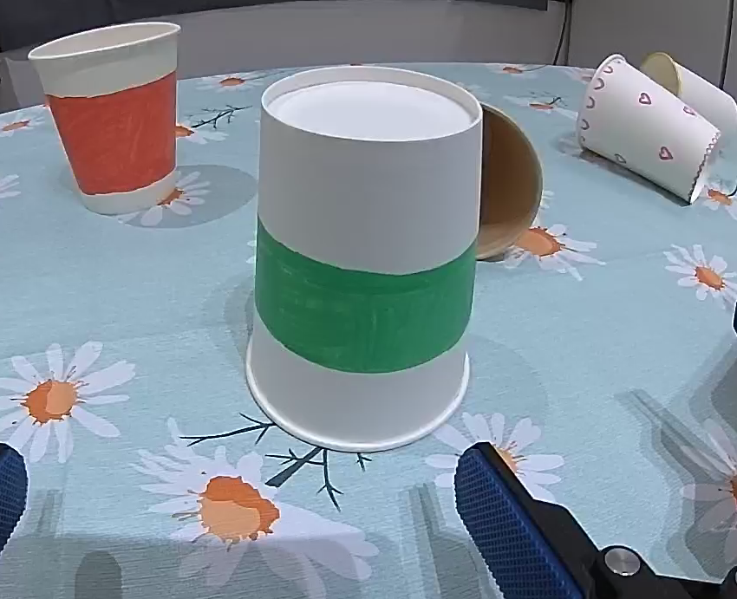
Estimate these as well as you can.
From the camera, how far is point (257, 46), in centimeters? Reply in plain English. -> From the lens, point (257, 46) is about 93.0 centimeters away.
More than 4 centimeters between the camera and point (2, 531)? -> yes
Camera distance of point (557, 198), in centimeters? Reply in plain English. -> Measured from the camera, point (557, 198) is 29.4 centimeters away.
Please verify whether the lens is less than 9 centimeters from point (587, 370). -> no
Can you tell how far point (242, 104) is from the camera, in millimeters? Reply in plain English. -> Looking through the camera, point (242, 104) is about 396 millimeters away.
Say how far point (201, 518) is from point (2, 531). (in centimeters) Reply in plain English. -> Going straight from point (201, 518) to point (2, 531) covers 5.8 centimeters.
